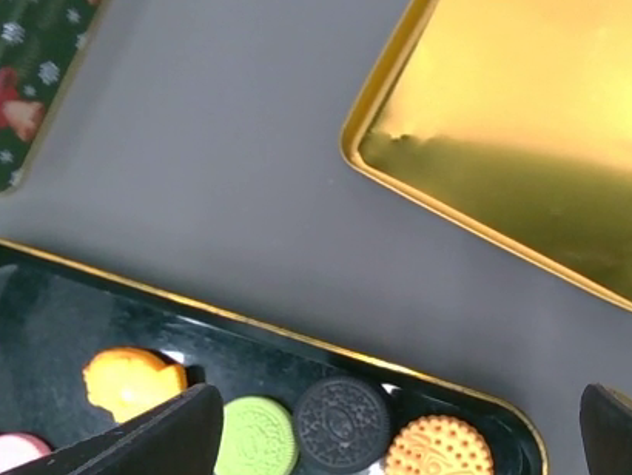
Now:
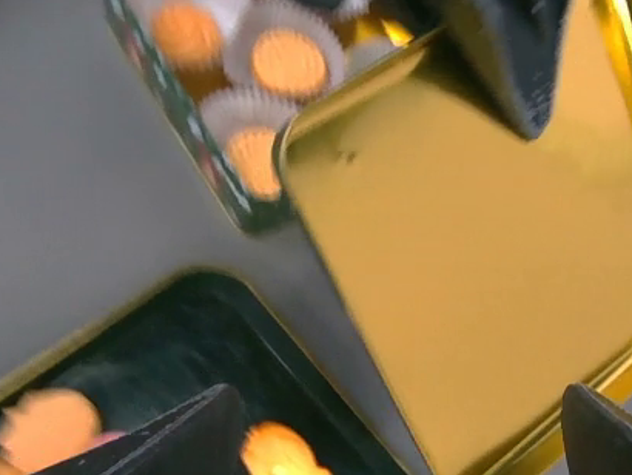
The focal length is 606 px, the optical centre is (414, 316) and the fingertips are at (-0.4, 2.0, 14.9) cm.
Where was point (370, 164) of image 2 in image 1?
out of view
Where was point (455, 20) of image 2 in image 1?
out of view
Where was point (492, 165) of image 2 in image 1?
out of view
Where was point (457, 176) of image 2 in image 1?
out of view
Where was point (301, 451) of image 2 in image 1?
[133, 364]
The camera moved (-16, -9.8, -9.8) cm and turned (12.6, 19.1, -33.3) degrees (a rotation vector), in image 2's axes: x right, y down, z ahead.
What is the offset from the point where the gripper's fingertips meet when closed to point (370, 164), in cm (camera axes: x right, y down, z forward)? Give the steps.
Same point in image 1: out of view, so can't triangulate
Depth by eye ≈ 20.7 cm
Right of the camera = (x − centre x) × depth / focal length = (370 − 414) × 20.7 / 606 = -1.5 cm
Down from the camera = (y − centre y) × depth / focal length = (164 − 316) × 20.7 / 606 = -5.2 cm
From the fingertips = (right, down, depth) − fingertips = (-1.5, -5.2, 20.7) − (-0.4, 2.0, 14.9) = (-1.1, -7.2, 5.8) cm
Between the fingers? no
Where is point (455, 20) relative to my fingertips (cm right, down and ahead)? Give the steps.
Same point in image 1: out of view, so can't triangulate
Depth by eye ≈ 18.7 cm
Right of the camera = (x − centre x) × depth / focal length = (455 − 414) × 18.7 / 606 = 1.3 cm
Down from the camera = (y − centre y) × depth / focal length = (20 − 316) × 18.7 / 606 = -9.1 cm
From the fingertips = (right, down, depth) − fingertips = (1.3, -9.1, 18.7) − (-0.4, 2.0, 14.9) = (1.7, -11.1, 3.8) cm
Between the fingers? no
